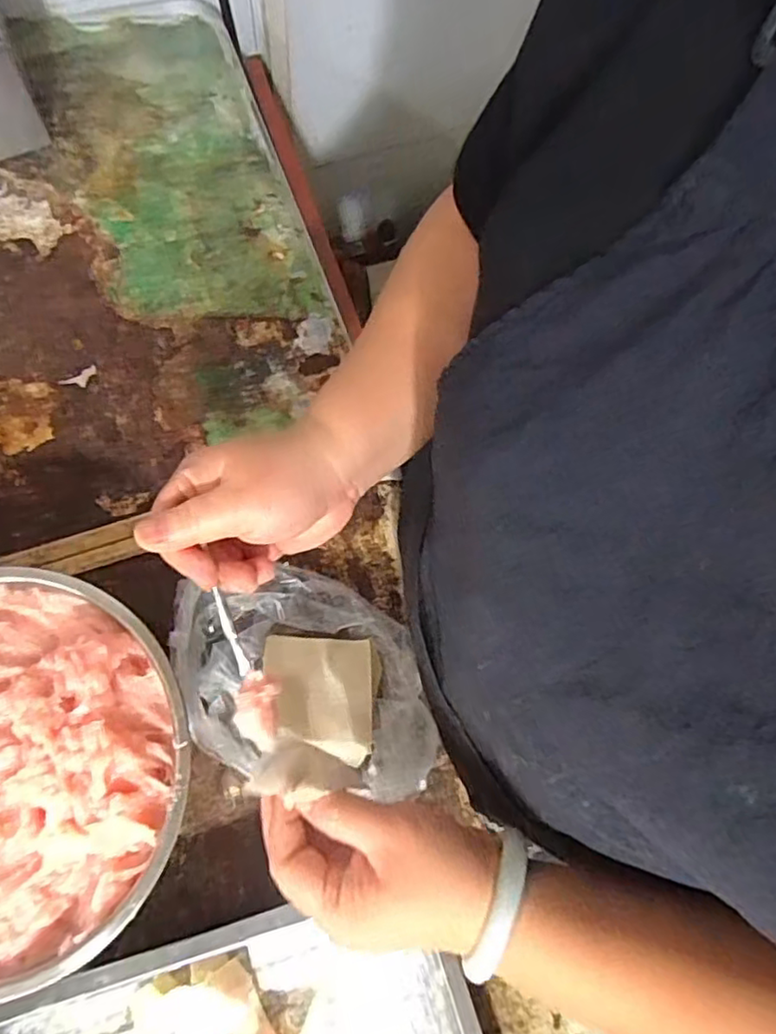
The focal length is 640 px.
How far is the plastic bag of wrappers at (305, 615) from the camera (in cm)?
45.0
